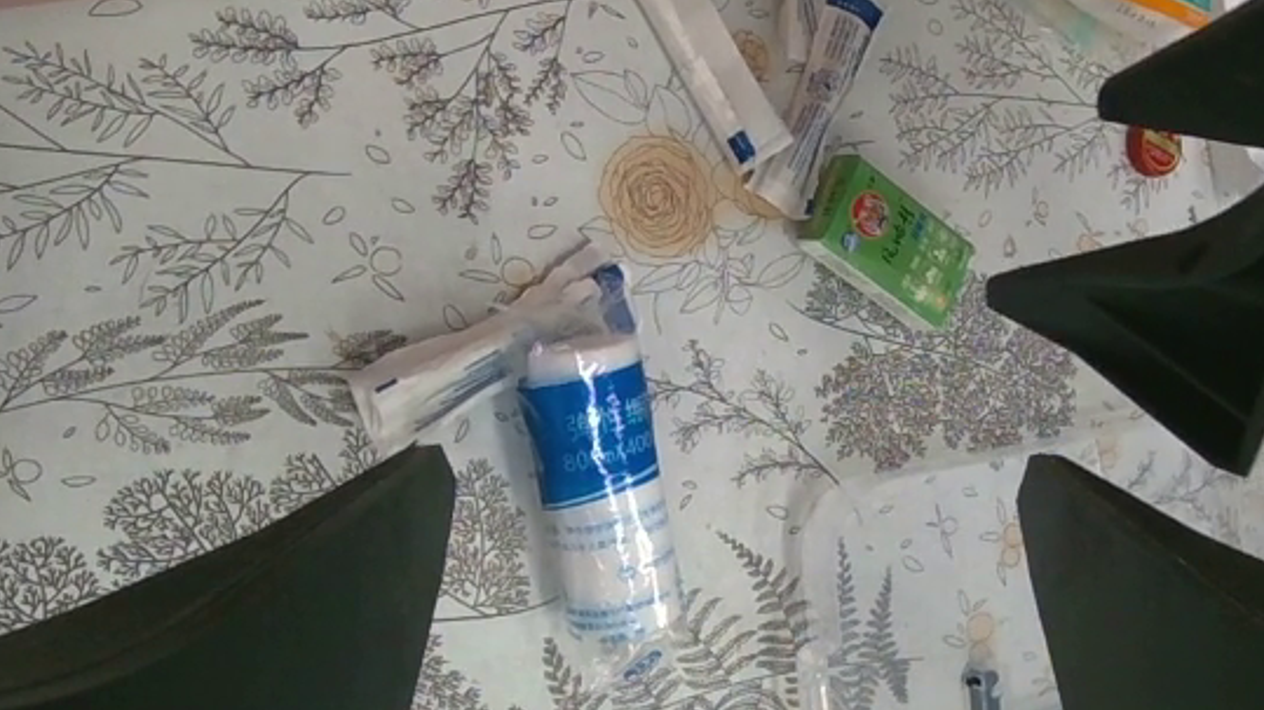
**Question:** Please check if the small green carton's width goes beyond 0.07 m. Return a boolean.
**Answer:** False

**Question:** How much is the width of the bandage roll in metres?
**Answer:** About 0.032 m.

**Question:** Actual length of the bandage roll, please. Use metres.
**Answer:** About 0.085 m.

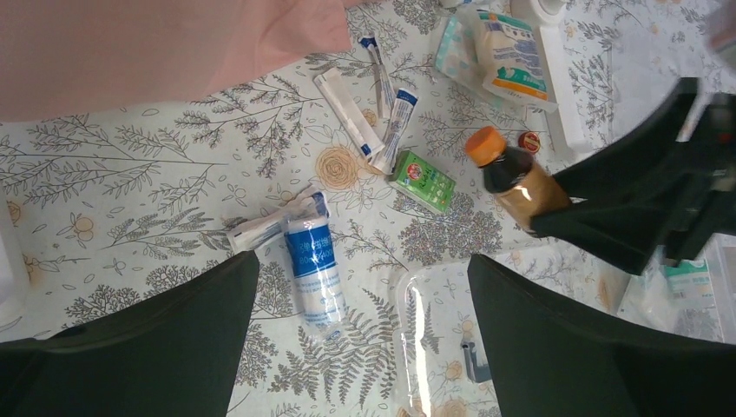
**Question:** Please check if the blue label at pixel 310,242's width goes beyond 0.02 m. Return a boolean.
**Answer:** True

